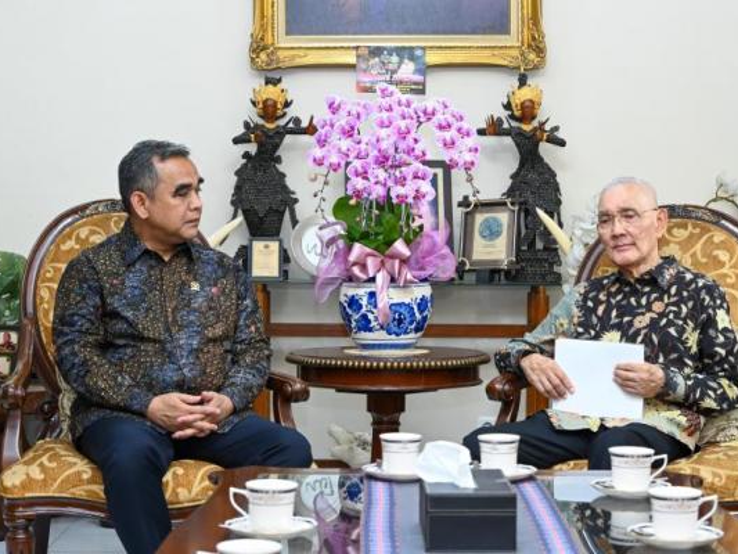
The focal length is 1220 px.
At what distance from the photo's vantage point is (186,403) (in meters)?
3.07

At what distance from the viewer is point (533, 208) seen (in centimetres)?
467

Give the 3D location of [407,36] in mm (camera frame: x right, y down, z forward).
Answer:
(154, -955, 4850)

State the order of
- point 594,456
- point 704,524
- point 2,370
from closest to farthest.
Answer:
point 704,524 → point 594,456 → point 2,370

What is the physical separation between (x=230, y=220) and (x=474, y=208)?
3.21 ft

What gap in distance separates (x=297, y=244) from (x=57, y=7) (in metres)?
1.40

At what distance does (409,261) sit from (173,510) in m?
1.21

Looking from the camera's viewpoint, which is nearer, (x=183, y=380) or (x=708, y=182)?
(x=183, y=380)

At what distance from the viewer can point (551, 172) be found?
473cm

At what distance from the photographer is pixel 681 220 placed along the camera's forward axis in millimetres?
3559

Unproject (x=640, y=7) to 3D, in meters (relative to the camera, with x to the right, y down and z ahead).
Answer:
(1.08, -1.08, 4.86)

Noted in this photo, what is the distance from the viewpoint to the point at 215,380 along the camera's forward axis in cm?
325

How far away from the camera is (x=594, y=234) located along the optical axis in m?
4.59

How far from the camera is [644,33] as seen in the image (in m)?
4.86

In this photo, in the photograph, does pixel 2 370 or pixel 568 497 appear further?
pixel 2 370

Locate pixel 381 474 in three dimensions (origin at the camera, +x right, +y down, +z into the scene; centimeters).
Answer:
(2, 40, 244)

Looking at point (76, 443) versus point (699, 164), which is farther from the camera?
point (699, 164)

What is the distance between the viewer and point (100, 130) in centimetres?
496

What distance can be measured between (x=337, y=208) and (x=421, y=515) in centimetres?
184

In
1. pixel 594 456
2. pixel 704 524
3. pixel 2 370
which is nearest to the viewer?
pixel 704 524

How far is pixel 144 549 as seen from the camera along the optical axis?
280 cm

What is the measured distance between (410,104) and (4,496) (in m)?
1.64

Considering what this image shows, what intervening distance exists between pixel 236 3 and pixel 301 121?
1.82 ft
